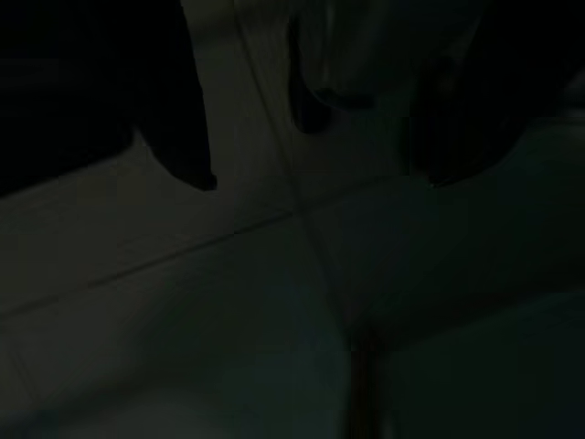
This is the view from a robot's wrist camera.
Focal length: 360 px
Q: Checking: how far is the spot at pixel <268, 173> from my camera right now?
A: It's about 61.6 cm away.
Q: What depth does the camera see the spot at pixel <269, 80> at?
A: 59.5 cm or so.
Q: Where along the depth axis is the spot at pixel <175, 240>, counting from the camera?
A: The depth is 62.9 cm.
